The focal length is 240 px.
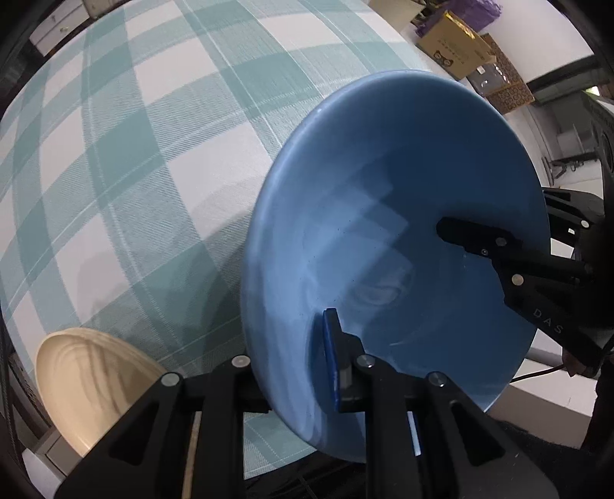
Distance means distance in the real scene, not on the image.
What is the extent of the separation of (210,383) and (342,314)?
3.36 inches

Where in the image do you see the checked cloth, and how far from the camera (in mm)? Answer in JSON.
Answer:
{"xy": [127, 162], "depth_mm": 142}

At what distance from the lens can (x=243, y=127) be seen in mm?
165

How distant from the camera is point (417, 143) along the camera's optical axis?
95mm

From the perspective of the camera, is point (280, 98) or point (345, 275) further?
point (280, 98)

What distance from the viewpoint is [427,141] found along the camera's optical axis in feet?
0.307

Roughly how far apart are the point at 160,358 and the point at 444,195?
0.233 metres

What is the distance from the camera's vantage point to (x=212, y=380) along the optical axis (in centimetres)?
6.4

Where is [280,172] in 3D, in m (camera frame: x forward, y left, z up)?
(0.062, 0.007, 0.023)

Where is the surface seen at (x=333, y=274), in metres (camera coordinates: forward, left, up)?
(0.122, -0.015, -0.010)

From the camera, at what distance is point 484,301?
124mm

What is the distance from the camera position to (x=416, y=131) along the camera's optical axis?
3.46 inches

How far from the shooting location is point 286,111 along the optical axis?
17.2cm

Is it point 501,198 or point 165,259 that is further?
point 165,259

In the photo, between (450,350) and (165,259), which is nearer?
(450,350)

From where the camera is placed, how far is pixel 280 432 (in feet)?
0.565

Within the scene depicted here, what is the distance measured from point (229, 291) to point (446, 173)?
161 mm

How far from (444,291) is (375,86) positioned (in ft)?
0.438
